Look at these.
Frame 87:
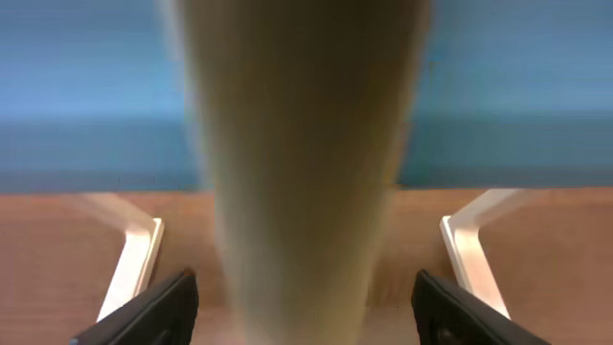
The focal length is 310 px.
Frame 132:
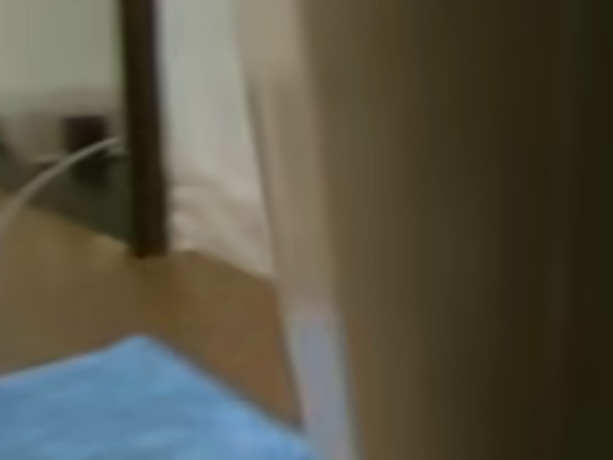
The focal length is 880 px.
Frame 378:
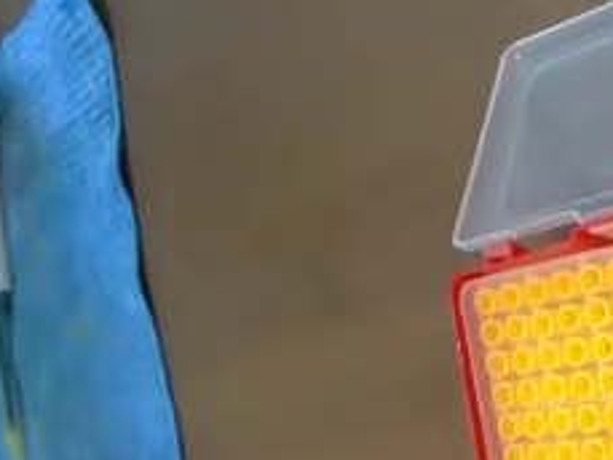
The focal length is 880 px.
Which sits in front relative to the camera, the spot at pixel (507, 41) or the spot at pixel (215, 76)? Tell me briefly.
The spot at pixel (507, 41) is closer.
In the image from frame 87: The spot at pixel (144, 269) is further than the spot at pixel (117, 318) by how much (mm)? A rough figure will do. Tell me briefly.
by 197 mm
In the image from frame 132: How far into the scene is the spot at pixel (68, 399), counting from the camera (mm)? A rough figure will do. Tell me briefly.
Around 683 mm.
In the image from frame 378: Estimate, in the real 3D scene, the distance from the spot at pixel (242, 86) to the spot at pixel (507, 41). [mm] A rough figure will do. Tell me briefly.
I'd say 157 mm.
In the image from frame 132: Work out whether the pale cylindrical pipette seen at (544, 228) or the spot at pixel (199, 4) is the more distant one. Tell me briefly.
Farther: the spot at pixel (199, 4)
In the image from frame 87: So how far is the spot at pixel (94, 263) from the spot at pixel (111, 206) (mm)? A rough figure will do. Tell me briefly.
My estimate is 79 mm.
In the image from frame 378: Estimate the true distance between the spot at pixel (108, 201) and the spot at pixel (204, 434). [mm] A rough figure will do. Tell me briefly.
Estimated: 144 mm.
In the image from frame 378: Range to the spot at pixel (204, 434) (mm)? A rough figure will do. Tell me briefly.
About 464 mm.
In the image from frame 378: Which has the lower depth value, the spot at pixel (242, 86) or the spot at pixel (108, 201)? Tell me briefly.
It looks like the spot at pixel (242, 86) is nearer.
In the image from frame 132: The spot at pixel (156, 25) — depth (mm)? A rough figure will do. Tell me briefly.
The spot at pixel (156, 25) sits about 1029 mm away.
